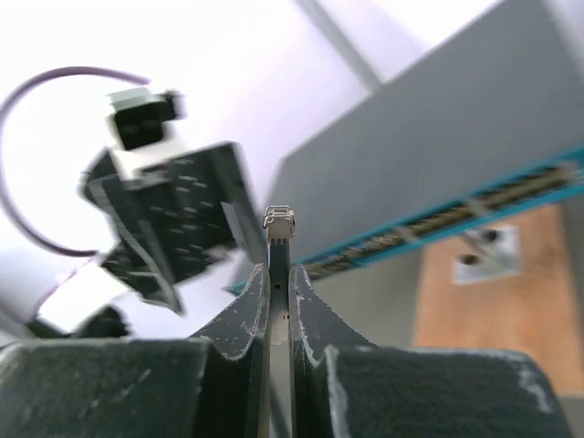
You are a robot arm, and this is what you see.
<question>If you stretched a string from the spot at pixel (116,181) straight to the spot at pixel (171,254), how long would it be? Tell me briefly.</question>
<answer>Roughly 0.071 meters in a straight line.</answer>
<question>What's the distance to the spot at pixel (116,181) from the camera position? Tell me briefly.</question>
<answer>Its depth is about 0.263 meters.</answer>
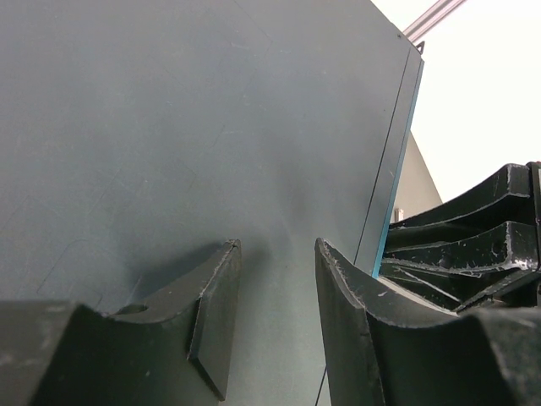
<question>If you stretched a string from the spot at pixel (242,342) straight to the spot at pixel (72,254), how long would it be? Tell me briefly.</question>
<answer>Roughly 0.080 meters in a straight line.</answer>
<question>What's the distance to the spot at pixel (154,116) from the camera position? Tell me briefly.</question>
<answer>Its depth is about 0.150 meters.</answer>
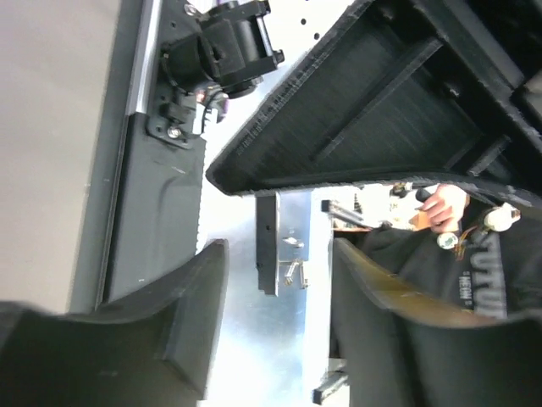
<question>If you stretched a string from the spot at pixel (289,103) straight to the spot at pixel (64,282), how long would it be? Tell me briefly.</question>
<answer>Roughly 0.304 meters in a straight line.</answer>
<question>What's the distance to the spot at pixel (191,307) from the camera position? Tell me briefly.</question>
<answer>Its depth is about 0.096 meters.</answer>
